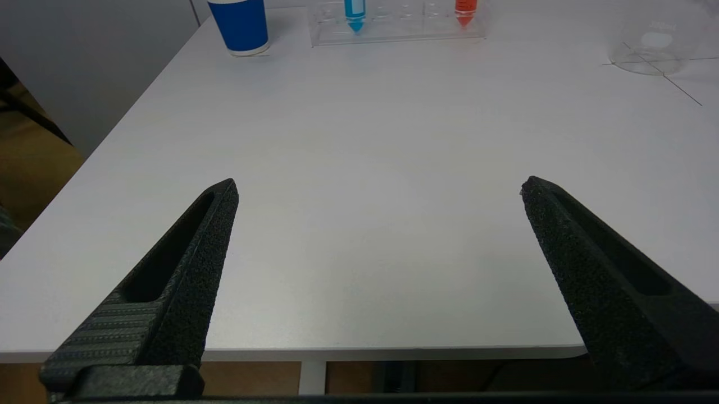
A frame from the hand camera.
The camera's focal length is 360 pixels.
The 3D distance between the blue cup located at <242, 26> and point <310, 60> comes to 0.098 meters.
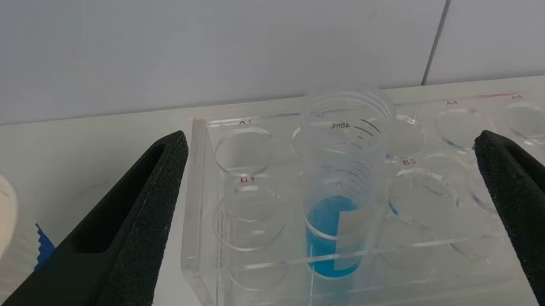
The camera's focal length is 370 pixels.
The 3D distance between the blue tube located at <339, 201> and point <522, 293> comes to 0.153 meters.
